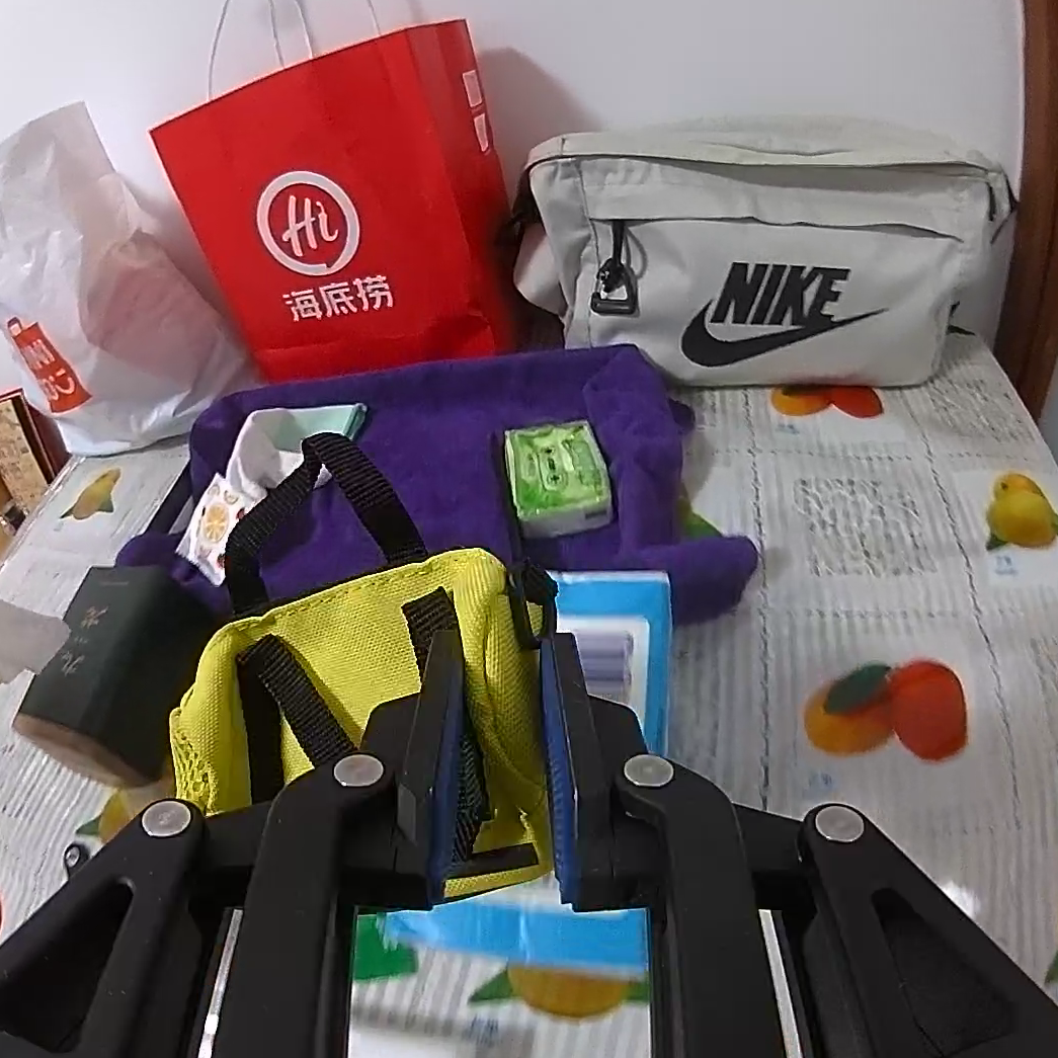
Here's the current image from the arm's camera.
Operator: will need to grip the green tissue pack, how wide is it
Robot: The green tissue pack: about 5.6 cm.
Operator: Camera distance of the Nike bag at (x=780, y=248)?
Robot: Its depth is about 34.6 cm.
